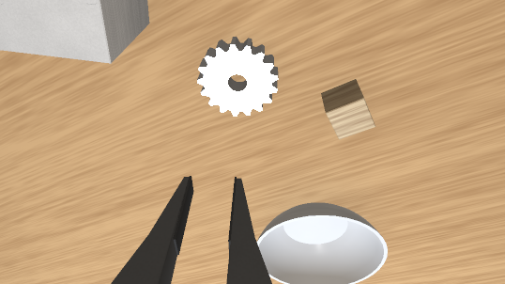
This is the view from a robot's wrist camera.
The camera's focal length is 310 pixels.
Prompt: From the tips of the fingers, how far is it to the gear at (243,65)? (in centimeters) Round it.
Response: That's about 9 cm.

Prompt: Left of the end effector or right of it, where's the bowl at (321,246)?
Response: Hmm, right.

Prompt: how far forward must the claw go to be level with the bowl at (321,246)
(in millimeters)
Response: Looks like 98 mm.

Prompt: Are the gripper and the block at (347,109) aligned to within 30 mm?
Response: No.

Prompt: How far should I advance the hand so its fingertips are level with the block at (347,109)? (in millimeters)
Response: I'd say 78 mm.

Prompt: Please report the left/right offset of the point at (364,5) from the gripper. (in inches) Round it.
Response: Approximately 3 in to the right.

